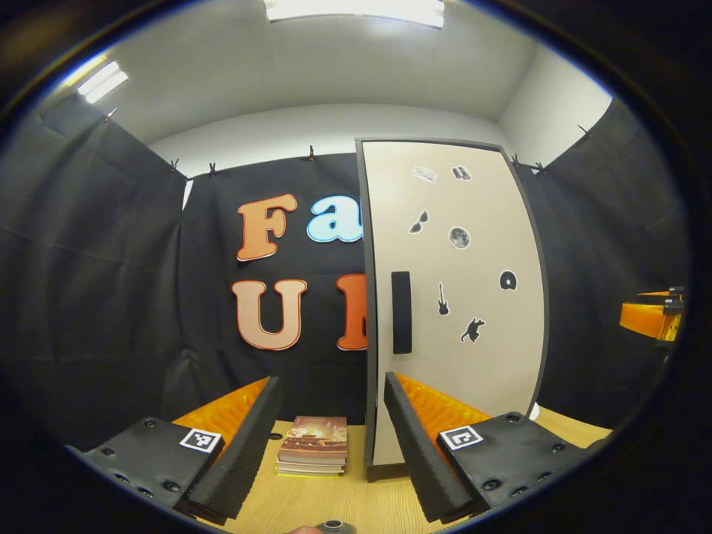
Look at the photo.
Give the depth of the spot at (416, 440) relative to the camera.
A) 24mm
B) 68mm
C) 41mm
B

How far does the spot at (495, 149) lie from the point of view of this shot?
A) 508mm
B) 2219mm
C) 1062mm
A

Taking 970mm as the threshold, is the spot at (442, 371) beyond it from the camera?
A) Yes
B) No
B

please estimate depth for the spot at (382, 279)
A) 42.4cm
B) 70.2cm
A

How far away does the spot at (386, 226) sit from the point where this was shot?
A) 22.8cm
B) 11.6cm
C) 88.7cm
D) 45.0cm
D

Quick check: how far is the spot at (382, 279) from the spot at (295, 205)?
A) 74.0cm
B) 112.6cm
A

